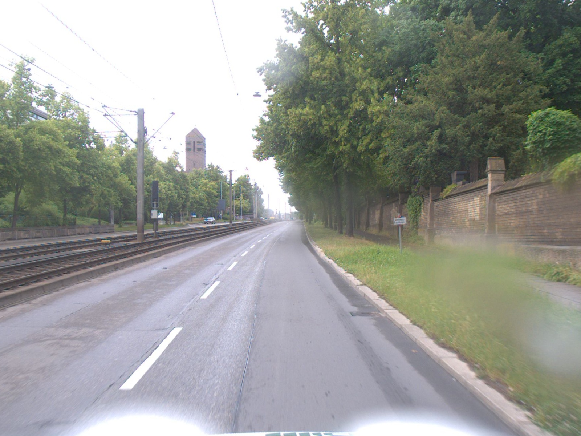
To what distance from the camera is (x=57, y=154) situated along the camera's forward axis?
47.2 meters

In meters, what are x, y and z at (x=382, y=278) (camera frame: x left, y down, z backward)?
(-1.99, 1.23, -12.62)

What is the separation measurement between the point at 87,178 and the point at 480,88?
37765 millimetres

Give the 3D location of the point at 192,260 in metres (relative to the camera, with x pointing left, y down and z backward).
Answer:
(3.35, 1.40, -20.03)

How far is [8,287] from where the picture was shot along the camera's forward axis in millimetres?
12128

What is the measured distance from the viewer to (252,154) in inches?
1701

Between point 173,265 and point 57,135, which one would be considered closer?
point 173,265

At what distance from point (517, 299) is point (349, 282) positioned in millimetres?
5850

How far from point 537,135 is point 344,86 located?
775 inches

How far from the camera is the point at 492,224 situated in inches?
752

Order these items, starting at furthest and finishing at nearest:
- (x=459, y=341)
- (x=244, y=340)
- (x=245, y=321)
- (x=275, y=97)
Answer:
(x=275, y=97) > (x=245, y=321) > (x=244, y=340) > (x=459, y=341)

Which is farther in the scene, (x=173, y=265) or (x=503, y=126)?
(x=503, y=126)

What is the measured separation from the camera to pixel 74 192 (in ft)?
178

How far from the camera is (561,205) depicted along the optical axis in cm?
1438

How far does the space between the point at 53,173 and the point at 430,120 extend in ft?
95.8

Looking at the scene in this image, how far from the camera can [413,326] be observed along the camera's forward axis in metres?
8.00

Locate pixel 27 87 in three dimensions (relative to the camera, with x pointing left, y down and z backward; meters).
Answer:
(20.21, -9.55, -44.70)

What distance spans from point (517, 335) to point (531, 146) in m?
10.5

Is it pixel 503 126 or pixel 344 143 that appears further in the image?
pixel 344 143

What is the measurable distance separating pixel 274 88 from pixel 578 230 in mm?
28142

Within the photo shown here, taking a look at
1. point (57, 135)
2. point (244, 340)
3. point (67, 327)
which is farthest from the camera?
point (57, 135)

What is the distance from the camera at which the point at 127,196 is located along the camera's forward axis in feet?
214

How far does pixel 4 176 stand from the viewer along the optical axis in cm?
4167
